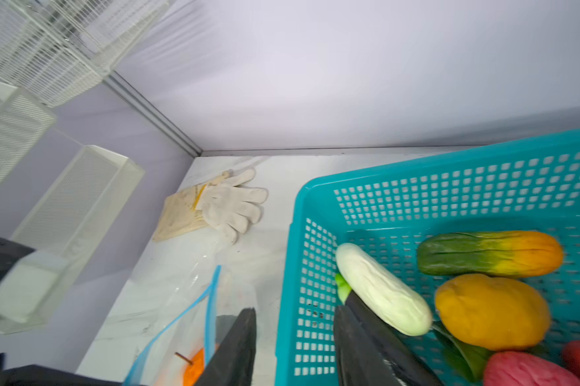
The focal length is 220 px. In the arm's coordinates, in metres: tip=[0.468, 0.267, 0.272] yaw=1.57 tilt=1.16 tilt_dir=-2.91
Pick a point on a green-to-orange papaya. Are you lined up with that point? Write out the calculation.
Green-to-orange papaya: at (514, 254)
Spot straight below the gripper: (382, 348)
Error right in the picture ≈ 0.153 m
Error up in the picture ≈ 0.068 m
Picture right, in the arm's axes = (cos(yaw), sin(yaw)) = (cos(1.57), sin(1.57)) = (0.001, 1.000)
Picture up, in the arm's axes = (-sin(yaw), cos(yaw)) = (-1.000, 0.001)
Move = error right × picture right + error up × picture up = 0.153 × (0.001, 1.000) + 0.068 × (-1.000, 0.001) = (-0.068, 0.153) m
Goal = tip + move = (0.468, 0.267) + (-0.068, 0.153) = (0.400, 0.420) m
Distance to move = √((-0.068)² + 0.153²) = 0.167 m
Lined up (within 0.02 m)? 0.167 ≥ 0.02, so no
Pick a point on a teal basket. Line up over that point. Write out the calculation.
Teal basket: at (538, 183)
Spot straight below the gripper: (382, 348)
Error right in the picture ≈ 0.200 m
Error up in the picture ≈ 0.128 m
Picture right, in the arm's axes = (cos(yaw), sin(yaw)) = (cos(1.57), sin(1.57)) = (0.001, 1.000)
Picture up, in the arm's axes = (-sin(yaw), cos(yaw)) = (-1.000, 0.001)
Move = error right × picture right + error up × picture up = 0.200 × (0.001, 1.000) + 0.128 × (-1.000, 0.001) = (-0.128, 0.200) m
Goal = tip + move = (0.468, 0.267) + (-0.128, 0.200) = (0.340, 0.467) m
Distance to move = √((-0.128)² + 0.200²) = 0.237 m
Lined up already (within 0.02 m)? 0.237 ≥ 0.02, so no
